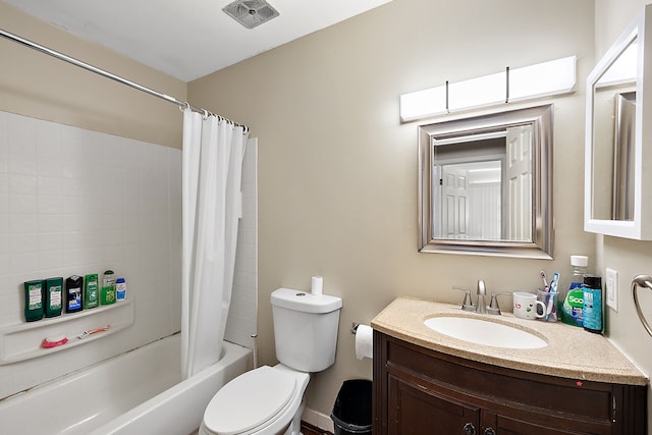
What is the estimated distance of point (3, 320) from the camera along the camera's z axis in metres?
1.46

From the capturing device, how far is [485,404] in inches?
34.9

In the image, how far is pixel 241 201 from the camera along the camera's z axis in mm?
2102

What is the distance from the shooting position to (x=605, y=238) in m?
1.03

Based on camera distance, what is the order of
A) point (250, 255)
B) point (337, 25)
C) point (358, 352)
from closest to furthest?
point (358, 352) → point (337, 25) → point (250, 255)

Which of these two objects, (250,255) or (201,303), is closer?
(201,303)

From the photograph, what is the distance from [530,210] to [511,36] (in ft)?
2.54

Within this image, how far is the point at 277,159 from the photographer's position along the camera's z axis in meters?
1.95

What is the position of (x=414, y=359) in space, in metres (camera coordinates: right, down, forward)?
(0.33, 0.52, 1.05)

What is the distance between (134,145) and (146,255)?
807 millimetres

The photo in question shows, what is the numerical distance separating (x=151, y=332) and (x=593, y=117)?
281cm

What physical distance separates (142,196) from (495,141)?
2286 mm

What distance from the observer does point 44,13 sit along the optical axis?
160 centimetres

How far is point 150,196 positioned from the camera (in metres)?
2.14

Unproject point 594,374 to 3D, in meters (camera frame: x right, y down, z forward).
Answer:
(0.72, 0.42, 0.76)

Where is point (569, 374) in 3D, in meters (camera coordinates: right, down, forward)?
(0.67, 0.43, 0.78)

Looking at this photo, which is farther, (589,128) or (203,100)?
(203,100)

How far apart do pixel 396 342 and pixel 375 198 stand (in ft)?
2.51

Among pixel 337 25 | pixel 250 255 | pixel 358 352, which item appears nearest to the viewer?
pixel 358 352

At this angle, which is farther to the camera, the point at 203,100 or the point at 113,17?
the point at 203,100

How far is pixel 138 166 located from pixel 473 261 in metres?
2.27

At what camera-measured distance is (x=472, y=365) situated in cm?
91

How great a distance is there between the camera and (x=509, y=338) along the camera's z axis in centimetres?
115
